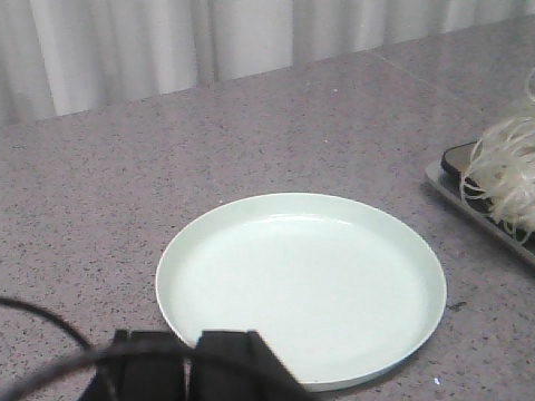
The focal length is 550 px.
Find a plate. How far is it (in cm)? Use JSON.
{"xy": [337, 283], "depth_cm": 36.7}
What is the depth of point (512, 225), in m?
0.350
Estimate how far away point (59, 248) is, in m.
0.438
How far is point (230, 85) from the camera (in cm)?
66.5
